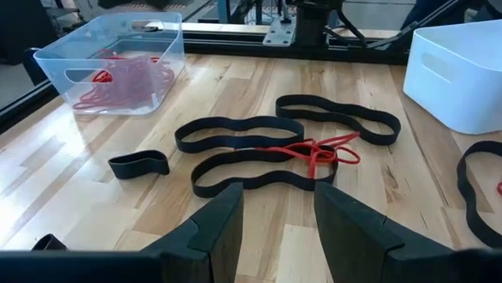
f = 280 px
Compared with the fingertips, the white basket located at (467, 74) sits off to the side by 20.7cm to the right.
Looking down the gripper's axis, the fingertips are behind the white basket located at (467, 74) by 19.8cm.
